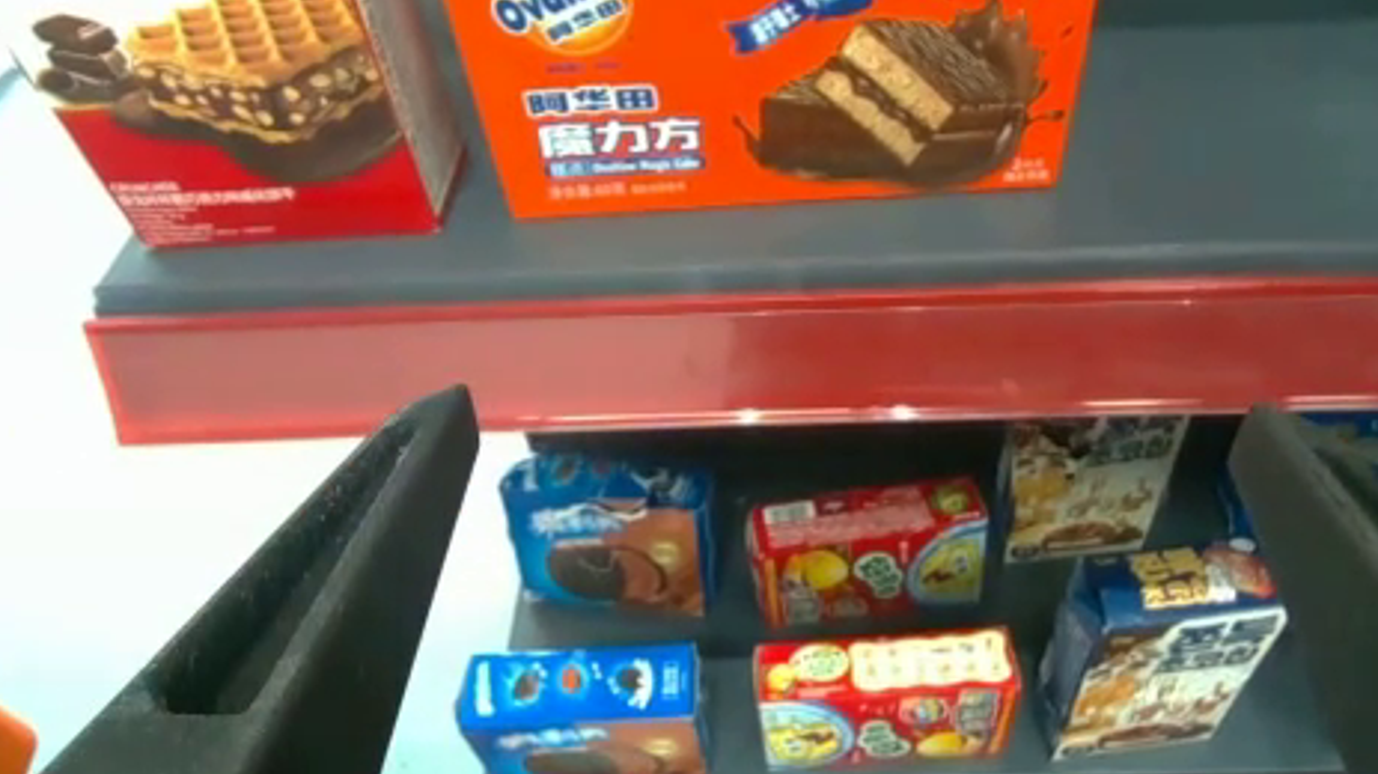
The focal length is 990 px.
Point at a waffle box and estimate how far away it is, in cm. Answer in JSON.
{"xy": [215, 72], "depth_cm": 25.3}
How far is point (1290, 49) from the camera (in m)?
0.353
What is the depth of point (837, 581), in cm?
61.3
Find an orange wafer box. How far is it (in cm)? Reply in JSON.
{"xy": [775, 72], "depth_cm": 26.1}
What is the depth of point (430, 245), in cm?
28.7
